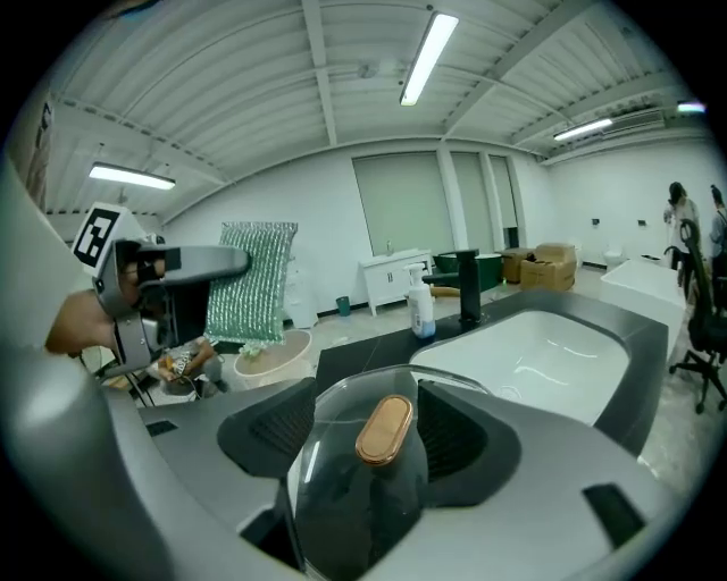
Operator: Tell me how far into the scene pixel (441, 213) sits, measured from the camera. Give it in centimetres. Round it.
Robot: 272 cm
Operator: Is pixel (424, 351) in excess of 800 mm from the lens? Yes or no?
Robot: no
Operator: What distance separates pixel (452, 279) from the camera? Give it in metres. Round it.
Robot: 0.40 m
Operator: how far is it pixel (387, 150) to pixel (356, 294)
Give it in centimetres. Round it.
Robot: 251 cm
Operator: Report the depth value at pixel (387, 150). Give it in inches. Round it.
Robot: 91 in
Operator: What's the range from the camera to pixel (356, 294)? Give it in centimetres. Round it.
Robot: 286 cm
